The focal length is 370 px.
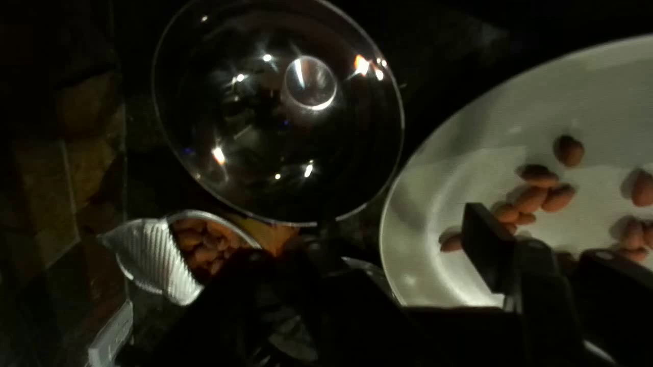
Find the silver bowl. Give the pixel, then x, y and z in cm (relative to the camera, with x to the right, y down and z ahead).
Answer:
(255,138), at (-4.4, -2.8, 22.7)

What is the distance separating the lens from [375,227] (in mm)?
267

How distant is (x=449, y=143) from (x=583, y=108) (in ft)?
0.204

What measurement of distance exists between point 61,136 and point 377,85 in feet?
0.599

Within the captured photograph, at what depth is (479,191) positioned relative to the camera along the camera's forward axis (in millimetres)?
217

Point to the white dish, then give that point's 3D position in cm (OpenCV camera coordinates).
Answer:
[601, 97], at (12.5, -4.1, 17.2)

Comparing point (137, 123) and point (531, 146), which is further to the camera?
point (137, 123)

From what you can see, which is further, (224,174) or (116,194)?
(116,194)

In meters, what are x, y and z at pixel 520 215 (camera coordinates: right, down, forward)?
(0.111, 0.018, 0.218)

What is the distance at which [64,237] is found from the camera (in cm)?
26.1

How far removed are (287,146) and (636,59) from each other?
6.74 inches

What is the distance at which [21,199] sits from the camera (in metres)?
0.210

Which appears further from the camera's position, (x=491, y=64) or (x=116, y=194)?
(x=116, y=194)

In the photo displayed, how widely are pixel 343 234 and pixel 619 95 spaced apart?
179mm

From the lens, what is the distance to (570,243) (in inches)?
8.78

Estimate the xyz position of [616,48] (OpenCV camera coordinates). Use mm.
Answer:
(118, -56, 154)

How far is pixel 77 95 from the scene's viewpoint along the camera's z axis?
0.215 m

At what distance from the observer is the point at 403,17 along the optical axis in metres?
0.191

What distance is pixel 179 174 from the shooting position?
29.0 cm
